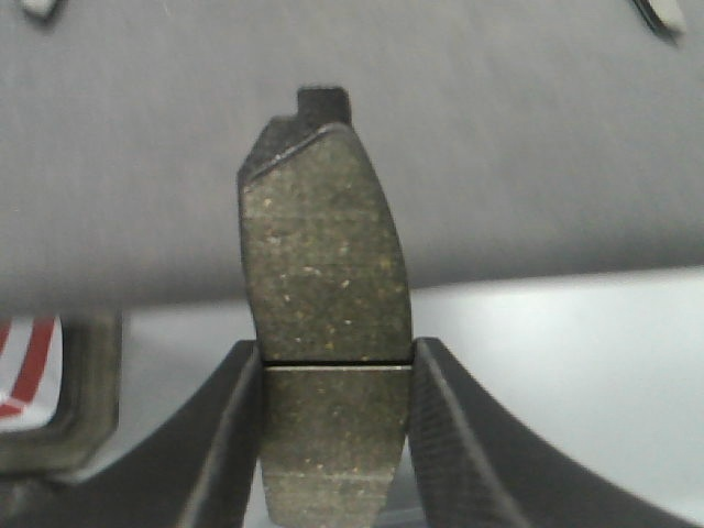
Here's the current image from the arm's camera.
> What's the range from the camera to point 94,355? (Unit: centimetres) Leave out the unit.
108.7
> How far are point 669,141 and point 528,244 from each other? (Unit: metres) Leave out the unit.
0.178
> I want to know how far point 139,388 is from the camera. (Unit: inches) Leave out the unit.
43.8
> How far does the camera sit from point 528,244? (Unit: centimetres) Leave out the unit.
46.3
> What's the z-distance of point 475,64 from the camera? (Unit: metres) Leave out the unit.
0.512
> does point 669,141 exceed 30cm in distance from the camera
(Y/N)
Y.
